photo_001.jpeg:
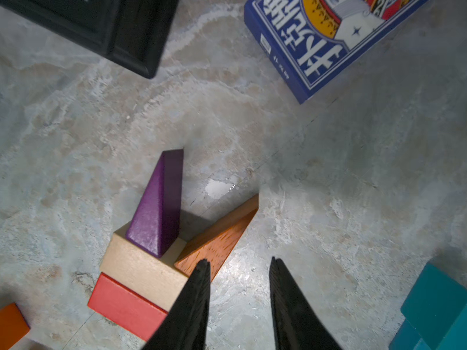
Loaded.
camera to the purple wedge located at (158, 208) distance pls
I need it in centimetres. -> about 12.3 centimeters
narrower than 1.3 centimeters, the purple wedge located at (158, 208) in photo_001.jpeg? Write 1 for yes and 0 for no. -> 0
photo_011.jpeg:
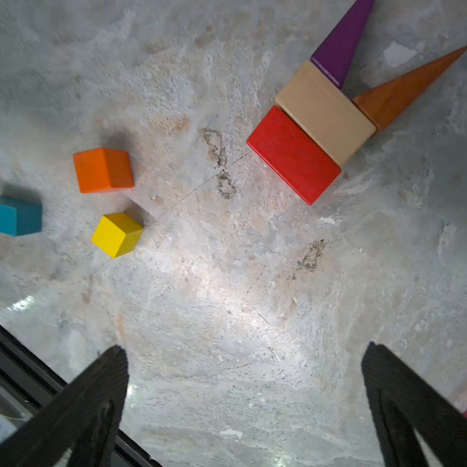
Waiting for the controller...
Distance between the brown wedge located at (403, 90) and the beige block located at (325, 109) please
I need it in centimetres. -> about 4.5 centimeters
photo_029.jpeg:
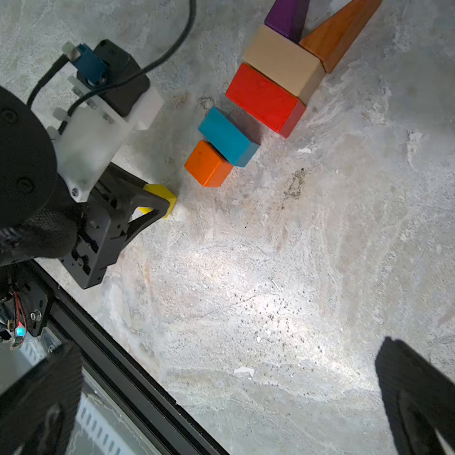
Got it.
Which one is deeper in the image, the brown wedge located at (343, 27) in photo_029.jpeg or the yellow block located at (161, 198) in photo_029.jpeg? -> the yellow block
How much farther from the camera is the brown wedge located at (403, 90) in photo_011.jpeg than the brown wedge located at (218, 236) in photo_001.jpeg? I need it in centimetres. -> 3.2 centimeters
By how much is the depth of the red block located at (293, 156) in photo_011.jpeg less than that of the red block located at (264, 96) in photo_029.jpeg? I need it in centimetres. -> 8.0 centimeters
